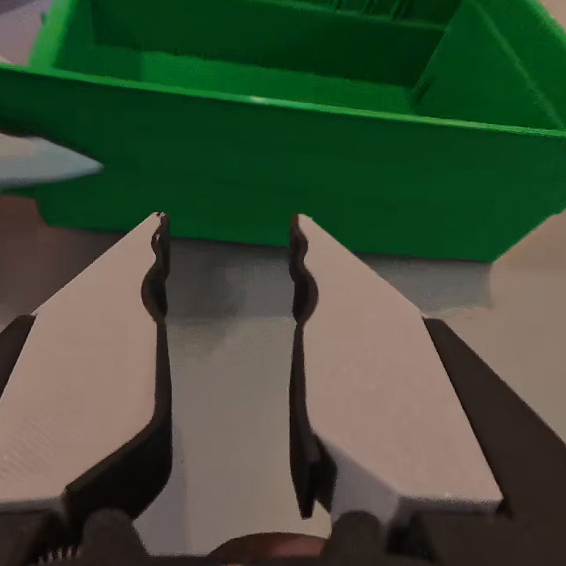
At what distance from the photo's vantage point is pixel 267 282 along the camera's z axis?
278mm

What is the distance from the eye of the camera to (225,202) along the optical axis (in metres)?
0.23

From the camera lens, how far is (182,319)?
0.838 feet

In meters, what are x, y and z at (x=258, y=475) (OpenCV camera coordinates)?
(-0.014, 0.084, 0.217)

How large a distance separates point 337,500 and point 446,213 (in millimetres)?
207

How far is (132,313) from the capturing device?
0.302 ft

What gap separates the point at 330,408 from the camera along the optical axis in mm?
77

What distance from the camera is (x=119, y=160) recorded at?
0.662 ft

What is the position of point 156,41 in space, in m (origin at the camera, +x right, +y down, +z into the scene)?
(-0.098, -0.183, 0.348)

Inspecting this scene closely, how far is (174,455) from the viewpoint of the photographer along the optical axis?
0.21 m

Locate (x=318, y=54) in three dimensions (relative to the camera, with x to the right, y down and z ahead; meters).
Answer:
(0.023, -0.179, 0.373)

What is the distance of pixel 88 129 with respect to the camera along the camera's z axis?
0.607ft

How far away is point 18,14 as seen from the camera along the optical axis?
1.333 ft
